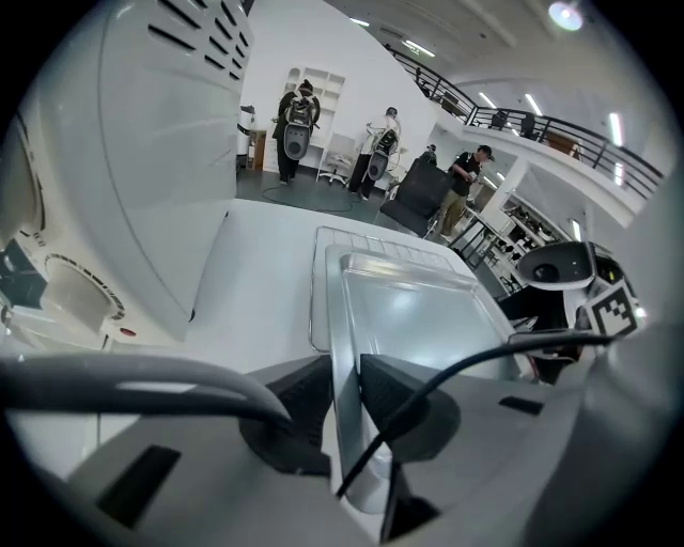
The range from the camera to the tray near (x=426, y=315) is 0.18 metres.
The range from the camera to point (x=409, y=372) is 0.07 metres.
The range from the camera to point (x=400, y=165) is 2.78 metres.
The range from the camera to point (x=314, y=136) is 2.32 metres.
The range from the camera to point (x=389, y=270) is 0.19 metres.
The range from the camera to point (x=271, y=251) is 0.21 metres.
